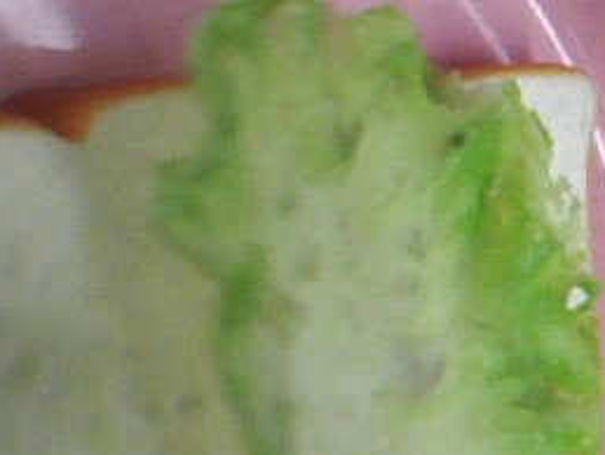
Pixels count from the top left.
Q: In this picture, how far from the camera is the spot at pixel (43, 240)?
Options: 32.0 in | 18.0 in | 5.7 in | 10.1 in
A: 5.7 in
Q: Give the depth of the spot at pixel (10, 254) relative to the camera.
Options: 1.6 in | 3.0 in | 10.3 in | 5.6 in
A: 5.6 in
Q: the depth at the spot at pixel (57, 155)?
Options: 12.5 in | 5.8 in
A: 5.8 in
Q: How far do you reckon the spot at pixel (57, 155) is from the spot at pixel (10, 254)? (Unit: inches)
A: 0.5 in
Q: Quick one: the spot at pixel (155, 329) nearer the lens than the spot at pixel (552, 48)?
Options: No | Yes
A: Yes
Q: How long would a straight line from the spot at pixel (118, 277) to the spot at pixel (552, 48) be?
Options: 5.6 in | 8.0 in | 4.0 in
A: 4.0 in
Q: How far off is the spot at pixel (510, 10) from whoever took this picture?
Options: 4.5 in | 8.1 in | 26.8 in | 14.8 in
A: 8.1 in
